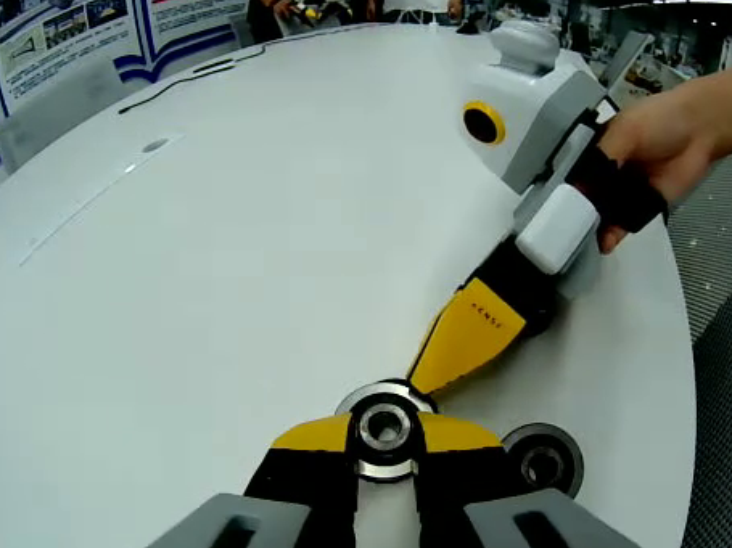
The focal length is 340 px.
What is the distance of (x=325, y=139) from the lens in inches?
13.38

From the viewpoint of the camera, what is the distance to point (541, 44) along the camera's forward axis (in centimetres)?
12.7

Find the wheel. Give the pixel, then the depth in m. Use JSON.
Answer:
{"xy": [383, 431], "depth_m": 0.132}

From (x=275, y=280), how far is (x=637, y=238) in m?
0.285

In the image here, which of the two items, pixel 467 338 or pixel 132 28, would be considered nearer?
pixel 467 338

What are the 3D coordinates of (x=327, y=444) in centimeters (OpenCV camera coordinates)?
(-1.1, 5.0, 9.0)

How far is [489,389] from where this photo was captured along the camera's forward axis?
149 millimetres

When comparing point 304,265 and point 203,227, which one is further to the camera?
point 203,227

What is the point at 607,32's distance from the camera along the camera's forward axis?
3279mm

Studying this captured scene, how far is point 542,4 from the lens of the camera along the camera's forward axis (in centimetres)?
351.8

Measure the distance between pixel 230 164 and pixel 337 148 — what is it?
110mm

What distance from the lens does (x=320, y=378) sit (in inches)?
6.23

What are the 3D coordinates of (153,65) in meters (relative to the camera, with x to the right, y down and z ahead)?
(-1.374, -1.308, 1.550)

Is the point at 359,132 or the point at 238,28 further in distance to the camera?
the point at 238,28

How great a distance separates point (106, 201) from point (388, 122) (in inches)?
13.26

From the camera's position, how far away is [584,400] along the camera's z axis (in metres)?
0.137

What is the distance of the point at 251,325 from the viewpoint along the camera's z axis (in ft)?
0.593
